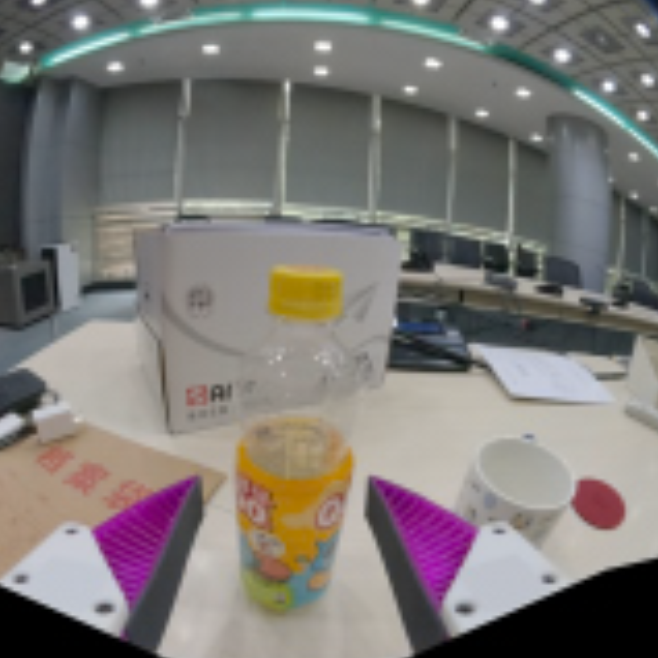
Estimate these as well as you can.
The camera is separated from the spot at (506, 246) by 568.2 centimetres.
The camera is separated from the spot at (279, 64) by 357.0 centimetres.
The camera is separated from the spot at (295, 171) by 472.7 centimetres.
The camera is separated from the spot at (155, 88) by 382.3 centimetres.
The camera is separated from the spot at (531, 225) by 581.8 centimetres.
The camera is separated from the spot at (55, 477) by 24.9 centimetres.
